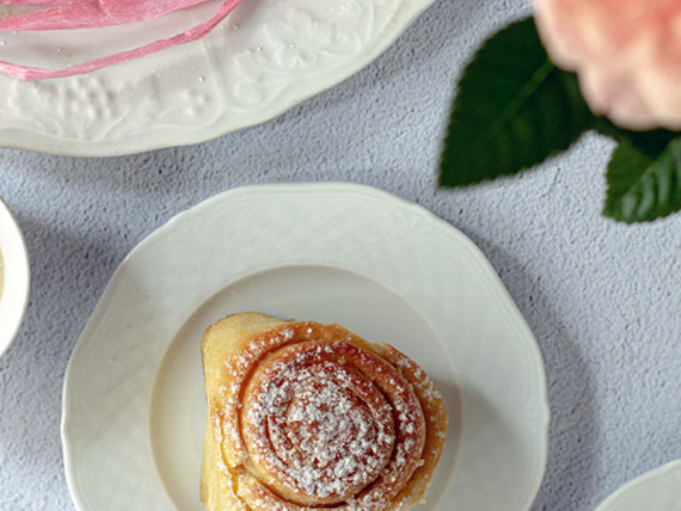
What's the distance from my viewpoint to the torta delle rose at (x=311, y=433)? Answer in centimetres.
around 64.7 cm
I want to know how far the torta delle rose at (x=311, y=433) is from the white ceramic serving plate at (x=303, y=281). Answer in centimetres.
around 7.1 cm
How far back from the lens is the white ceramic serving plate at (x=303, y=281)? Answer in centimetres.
around 69.6 cm
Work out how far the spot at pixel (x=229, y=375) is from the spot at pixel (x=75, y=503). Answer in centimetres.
around 8.8 cm
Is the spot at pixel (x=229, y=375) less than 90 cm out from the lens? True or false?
true
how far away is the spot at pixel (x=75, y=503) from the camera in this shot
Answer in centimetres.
around 69.0 cm
